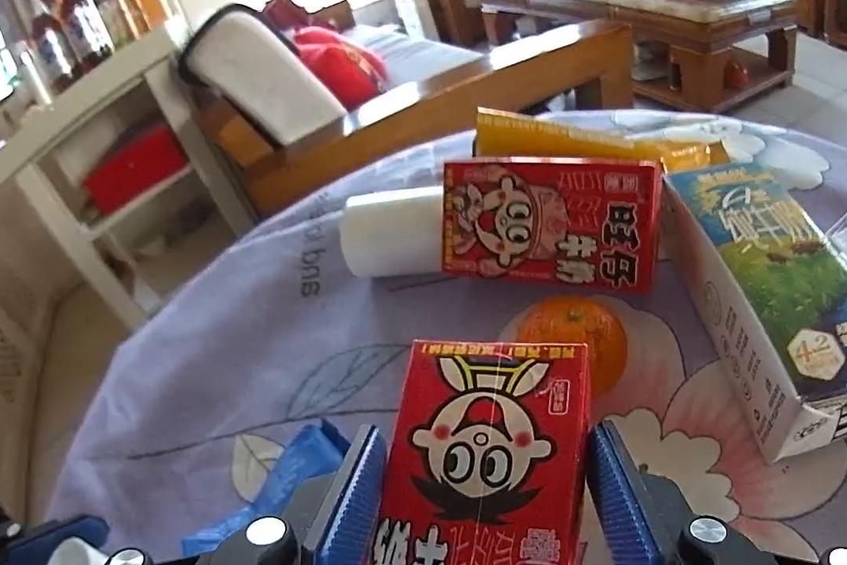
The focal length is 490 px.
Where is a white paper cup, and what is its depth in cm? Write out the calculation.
Pixel: (387, 234)
Endpoints: (389, 191), (394, 276)
Size in pixels = sqrt((394 - 389)^2 + (276 - 191)^2) = 85 px
Real size ≈ 4.0 cm
Depth = focal length * real size / size in pixels = 490 * 4.0 / 85 = 23.1 cm
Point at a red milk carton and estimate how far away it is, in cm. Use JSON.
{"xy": [478, 502], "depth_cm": 10.9}
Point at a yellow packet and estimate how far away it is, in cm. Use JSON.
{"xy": [589, 139], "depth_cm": 21.3}
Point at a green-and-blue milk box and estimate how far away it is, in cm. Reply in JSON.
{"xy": [785, 304], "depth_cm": 13.4}
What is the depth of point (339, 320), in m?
0.232
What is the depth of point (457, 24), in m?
2.419
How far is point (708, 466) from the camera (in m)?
0.150
